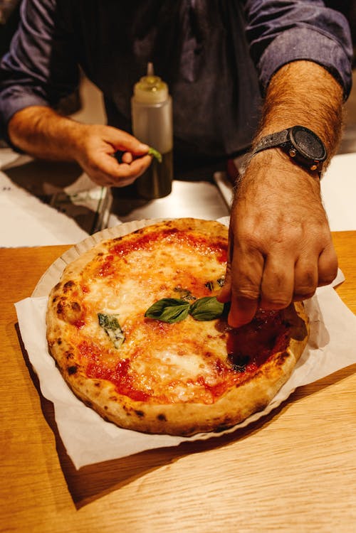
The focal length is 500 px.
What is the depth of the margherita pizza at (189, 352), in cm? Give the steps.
Edges: (45, 326), (307, 326)
Physical size ≈ 27.9 cm
Apparent size = 307 - 45 = 262 px
Distance from the camera = focal length × physical size / apparent size = 500 × 27.9 / 262 = 53.2 cm
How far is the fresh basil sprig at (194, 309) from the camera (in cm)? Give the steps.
Edges: (145, 311), (227, 308)
Physical size ≈ 8.9 cm
Apparent size = √((227 - 145)² + (311 - 308)²) = 82 px
Distance from the camera = focal length × physical size / apparent size = 500 × 8.9 / 82 = 54.3 cm
